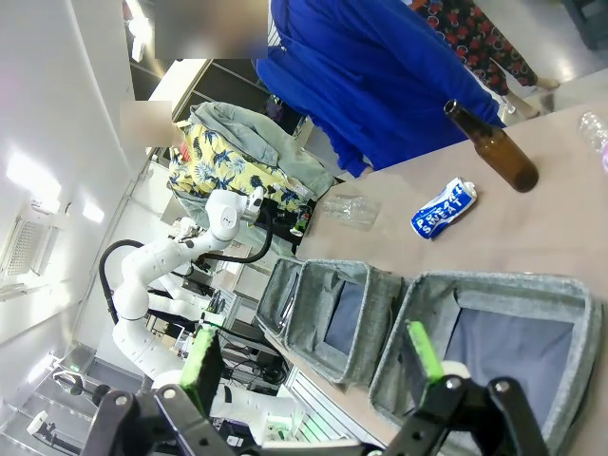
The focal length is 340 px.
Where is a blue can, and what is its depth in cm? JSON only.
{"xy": [444, 210], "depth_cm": 57.1}
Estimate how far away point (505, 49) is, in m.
1.21
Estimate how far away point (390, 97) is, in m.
0.74
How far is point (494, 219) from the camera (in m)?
0.50
